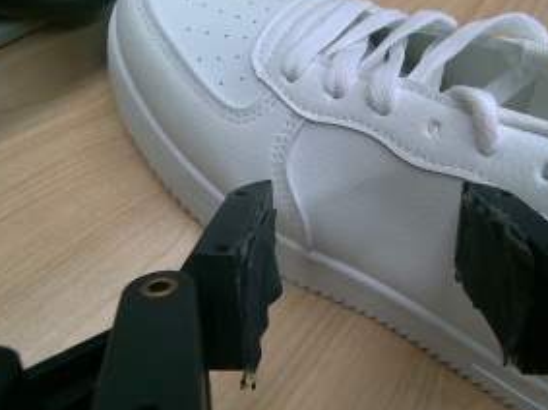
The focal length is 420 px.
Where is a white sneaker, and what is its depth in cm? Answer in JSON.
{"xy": [289, 86], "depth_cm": 13.6}
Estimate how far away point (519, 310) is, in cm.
7.8
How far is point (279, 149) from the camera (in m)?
0.138
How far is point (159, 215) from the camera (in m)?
0.173
